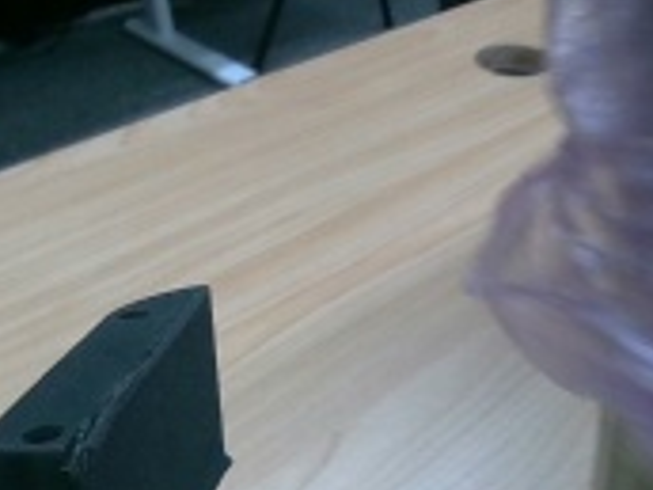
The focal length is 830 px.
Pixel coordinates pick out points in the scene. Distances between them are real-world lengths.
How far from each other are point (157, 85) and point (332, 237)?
1725 millimetres

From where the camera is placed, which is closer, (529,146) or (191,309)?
(191,309)

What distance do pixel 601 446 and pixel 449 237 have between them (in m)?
0.148

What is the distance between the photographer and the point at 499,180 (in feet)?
1.334

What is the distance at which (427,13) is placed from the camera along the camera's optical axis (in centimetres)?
235.3

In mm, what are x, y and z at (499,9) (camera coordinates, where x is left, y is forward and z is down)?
(-123, 587, -165)

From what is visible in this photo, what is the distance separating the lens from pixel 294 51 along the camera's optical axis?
2.161 m

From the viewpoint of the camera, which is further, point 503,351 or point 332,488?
point 503,351

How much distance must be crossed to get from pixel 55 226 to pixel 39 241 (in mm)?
12

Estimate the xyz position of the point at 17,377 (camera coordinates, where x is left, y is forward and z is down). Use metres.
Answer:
(0.111, 0.310, 0.049)

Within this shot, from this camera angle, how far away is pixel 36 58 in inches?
84.23

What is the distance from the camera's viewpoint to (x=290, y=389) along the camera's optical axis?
0.967ft

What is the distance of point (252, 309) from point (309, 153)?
0.414 ft

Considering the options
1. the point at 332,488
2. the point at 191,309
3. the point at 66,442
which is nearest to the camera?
the point at 66,442

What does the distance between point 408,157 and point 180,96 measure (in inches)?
63.13

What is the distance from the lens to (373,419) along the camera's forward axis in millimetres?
281

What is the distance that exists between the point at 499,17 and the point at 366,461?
39.8cm

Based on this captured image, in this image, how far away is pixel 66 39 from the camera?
2.230m

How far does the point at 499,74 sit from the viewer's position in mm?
505

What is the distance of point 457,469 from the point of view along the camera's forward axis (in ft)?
0.854

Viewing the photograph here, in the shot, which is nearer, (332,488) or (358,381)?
(332,488)

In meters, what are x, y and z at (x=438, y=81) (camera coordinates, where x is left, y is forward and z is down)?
(-0.068, 0.498, -0.096)

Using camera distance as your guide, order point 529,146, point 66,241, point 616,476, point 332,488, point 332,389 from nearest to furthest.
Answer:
point 616,476 → point 332,488 → point 332,389 → point 66,241 → point 529,146
